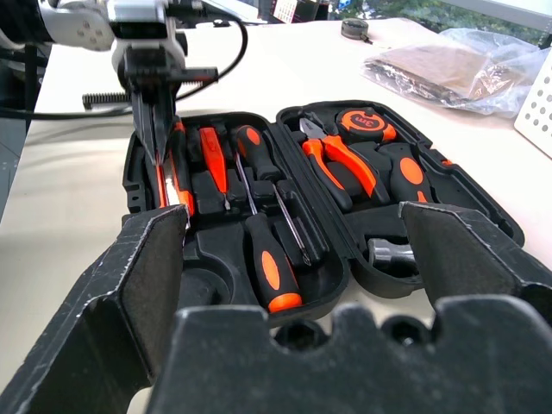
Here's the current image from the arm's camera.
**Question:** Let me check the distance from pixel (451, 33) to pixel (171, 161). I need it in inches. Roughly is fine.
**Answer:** 22 inches

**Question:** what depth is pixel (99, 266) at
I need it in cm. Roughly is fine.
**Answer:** 6 centimeters

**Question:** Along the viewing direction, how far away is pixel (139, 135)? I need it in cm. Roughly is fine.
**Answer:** 28 centimeters

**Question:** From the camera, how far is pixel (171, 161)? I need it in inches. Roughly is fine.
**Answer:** 11 inches

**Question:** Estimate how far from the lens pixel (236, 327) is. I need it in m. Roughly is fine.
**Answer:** 0.05 meters

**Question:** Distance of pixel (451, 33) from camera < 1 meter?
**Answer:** yep

